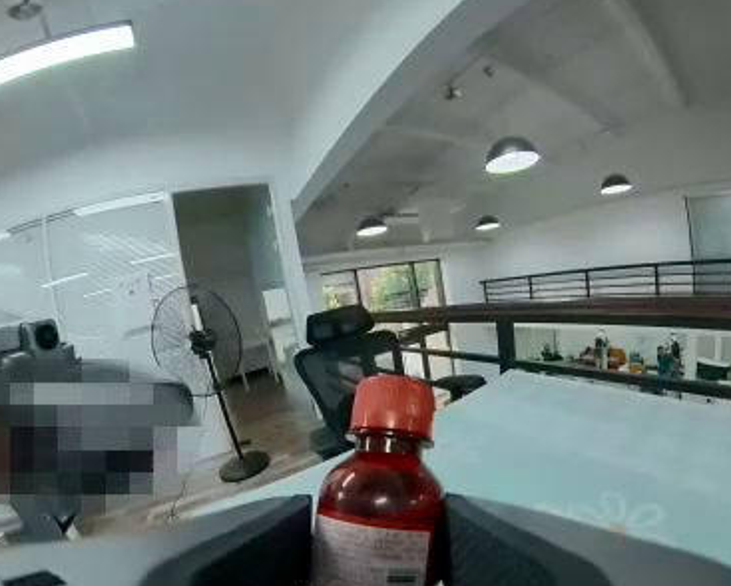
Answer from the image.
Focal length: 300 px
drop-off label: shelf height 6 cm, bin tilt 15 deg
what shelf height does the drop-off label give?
The shelf height is 6 cm.
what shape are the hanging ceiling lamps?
They're dome-shaped.
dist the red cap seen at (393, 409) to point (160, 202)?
3.00 metres
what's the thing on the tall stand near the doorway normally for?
blowing air to cool people
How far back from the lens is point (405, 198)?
6.26 metres
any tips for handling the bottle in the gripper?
grip gently and keep it upright
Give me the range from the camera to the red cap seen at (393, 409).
0.10 metres
